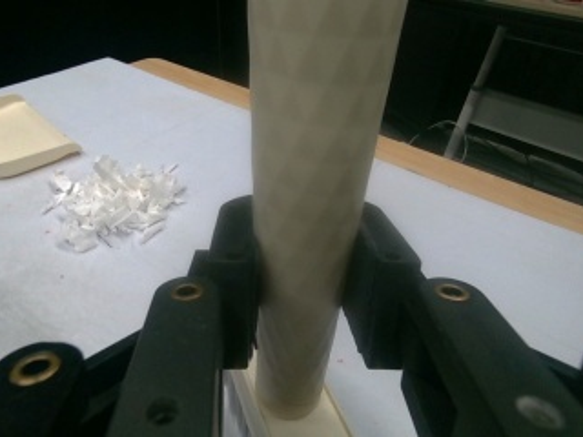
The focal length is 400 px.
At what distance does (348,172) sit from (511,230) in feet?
1.25

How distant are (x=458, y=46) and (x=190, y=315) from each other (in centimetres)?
171.3

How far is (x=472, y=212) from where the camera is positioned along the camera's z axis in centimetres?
41.4

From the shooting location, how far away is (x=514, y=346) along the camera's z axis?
0.06m

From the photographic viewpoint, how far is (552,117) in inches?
56.90

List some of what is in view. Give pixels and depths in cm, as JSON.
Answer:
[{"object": "paper shreds", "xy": [115, 201], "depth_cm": 35.0}, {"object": "brush", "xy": [317, 144], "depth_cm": 7.0}]

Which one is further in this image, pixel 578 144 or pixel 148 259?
pixel 578 144

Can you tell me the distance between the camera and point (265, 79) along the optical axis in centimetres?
6.7

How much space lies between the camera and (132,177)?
0.39 metres

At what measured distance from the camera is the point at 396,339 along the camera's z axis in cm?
8.4

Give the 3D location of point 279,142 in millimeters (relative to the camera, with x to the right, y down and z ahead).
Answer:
(-2, -14, 72)

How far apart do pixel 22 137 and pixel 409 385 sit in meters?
0.51

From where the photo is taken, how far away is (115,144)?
1.468 feet

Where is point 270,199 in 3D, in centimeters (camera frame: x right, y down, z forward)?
(-0.4, -0.4, 8.0)

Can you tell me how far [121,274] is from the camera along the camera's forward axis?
30.2cm

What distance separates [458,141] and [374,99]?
1.67 m

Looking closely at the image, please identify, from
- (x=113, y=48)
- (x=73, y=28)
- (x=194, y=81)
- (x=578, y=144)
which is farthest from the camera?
(x=578, y=144)

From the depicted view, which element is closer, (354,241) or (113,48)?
(354,241)
